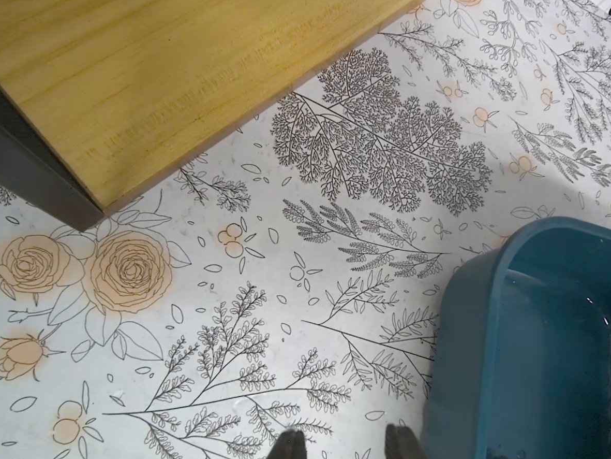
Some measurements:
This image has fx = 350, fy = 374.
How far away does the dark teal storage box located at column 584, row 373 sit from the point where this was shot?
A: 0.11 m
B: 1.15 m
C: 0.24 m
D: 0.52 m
C

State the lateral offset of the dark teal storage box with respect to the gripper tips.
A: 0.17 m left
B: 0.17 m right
B

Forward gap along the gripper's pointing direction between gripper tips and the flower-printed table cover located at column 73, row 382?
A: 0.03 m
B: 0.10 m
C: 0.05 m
C

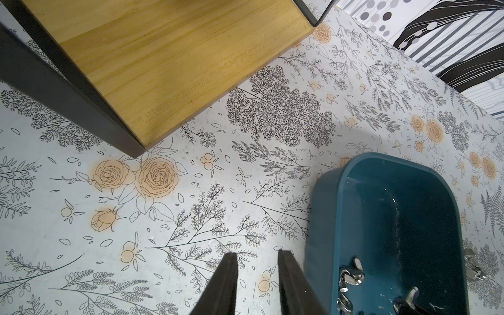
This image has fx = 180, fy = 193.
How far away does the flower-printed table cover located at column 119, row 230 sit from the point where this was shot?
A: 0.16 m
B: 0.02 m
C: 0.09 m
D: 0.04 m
A

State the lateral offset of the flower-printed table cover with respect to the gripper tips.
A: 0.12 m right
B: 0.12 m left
B

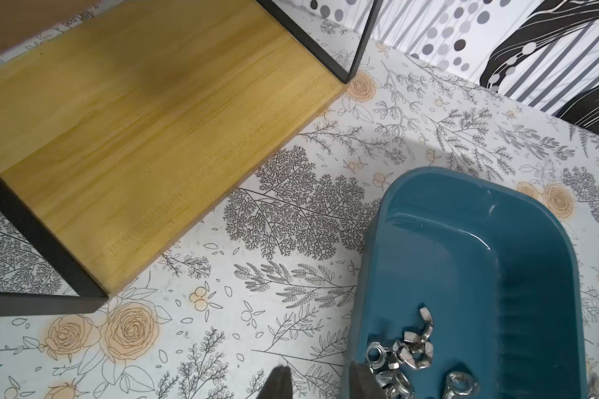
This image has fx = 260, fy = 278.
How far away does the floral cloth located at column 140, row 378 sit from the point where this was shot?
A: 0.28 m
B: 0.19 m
B

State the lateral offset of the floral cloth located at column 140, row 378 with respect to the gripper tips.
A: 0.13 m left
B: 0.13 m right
A

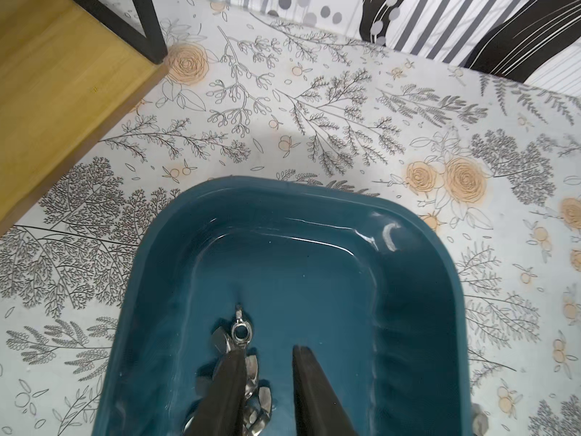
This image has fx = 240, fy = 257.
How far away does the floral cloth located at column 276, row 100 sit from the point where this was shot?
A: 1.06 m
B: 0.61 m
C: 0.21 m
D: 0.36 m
C

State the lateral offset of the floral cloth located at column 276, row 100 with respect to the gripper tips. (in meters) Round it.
0.01 m right.

